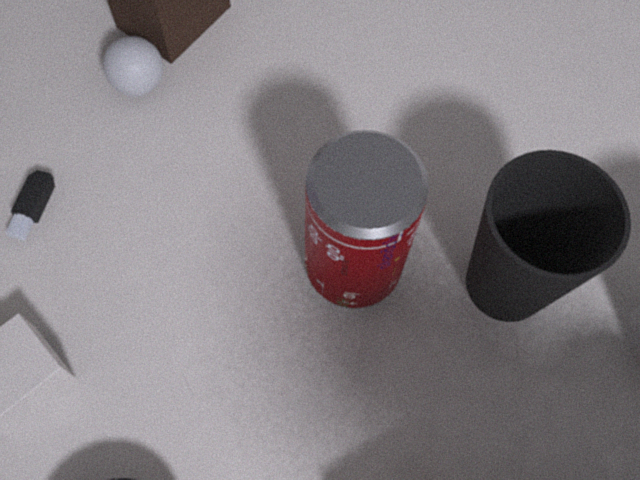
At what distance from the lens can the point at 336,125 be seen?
540mm

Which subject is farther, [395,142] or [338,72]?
[338,72]

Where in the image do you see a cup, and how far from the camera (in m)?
(546, 232), 0.466 m

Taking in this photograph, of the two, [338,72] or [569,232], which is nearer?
[569,232]

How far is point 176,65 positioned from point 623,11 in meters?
0.363

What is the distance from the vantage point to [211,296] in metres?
0.484

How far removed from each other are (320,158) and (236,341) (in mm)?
149

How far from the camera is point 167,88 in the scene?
0.550 meters

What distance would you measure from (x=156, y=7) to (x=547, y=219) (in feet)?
0.982

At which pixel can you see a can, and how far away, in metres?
[361, 216], 0.375 metres

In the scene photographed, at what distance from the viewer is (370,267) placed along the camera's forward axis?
411 mm

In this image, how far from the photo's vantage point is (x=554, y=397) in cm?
46.2

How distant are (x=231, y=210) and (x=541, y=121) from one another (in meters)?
0.242

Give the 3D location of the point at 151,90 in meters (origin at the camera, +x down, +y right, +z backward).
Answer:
(-0.110, -0.124, -0.535)

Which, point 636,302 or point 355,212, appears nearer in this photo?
point 355,212

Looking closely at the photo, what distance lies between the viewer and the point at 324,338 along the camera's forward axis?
0.474m

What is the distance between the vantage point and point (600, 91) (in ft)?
1.828

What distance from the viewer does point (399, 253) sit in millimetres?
410

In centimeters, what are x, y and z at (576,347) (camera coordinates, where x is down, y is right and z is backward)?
(7.1, 16.8, -47.5)
